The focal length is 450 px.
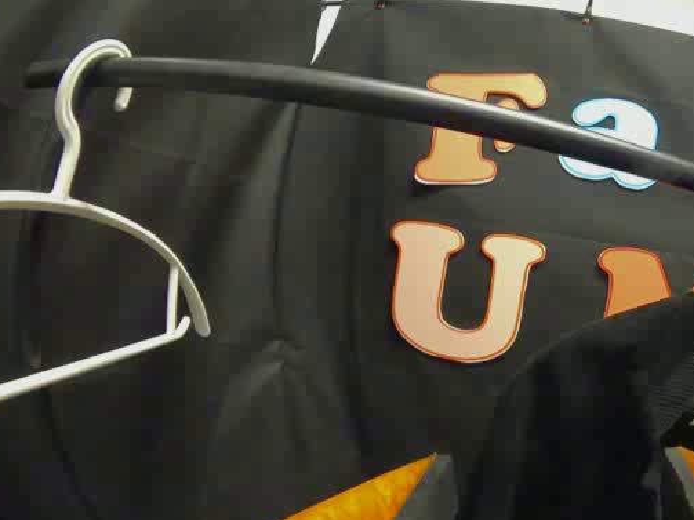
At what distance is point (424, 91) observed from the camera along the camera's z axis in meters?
0.199

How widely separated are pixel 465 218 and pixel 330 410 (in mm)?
604

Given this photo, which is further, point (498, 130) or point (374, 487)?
point (498, 130)

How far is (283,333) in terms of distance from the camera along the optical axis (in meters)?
1.034

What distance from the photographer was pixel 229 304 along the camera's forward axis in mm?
939

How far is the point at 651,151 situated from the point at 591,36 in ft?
3.399

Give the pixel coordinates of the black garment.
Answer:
(588, 473)

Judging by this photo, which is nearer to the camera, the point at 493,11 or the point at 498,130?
the point at 498,130

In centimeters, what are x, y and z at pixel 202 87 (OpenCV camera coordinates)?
(-8.5, -9.3, 20.5)

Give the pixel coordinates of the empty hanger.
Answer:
(61, 200)

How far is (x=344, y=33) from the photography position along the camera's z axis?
1177 millimetres

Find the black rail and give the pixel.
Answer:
(450, 112)

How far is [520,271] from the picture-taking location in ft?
2.803

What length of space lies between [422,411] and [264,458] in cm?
41.0

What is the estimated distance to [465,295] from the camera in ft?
2.974

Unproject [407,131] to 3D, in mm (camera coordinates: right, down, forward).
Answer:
(125, -337, 996)

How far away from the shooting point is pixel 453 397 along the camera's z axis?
91.4 cm

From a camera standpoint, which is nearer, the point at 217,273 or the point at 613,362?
the point at 613,362

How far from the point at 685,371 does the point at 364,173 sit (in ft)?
3.026

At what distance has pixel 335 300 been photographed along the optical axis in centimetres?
103.9
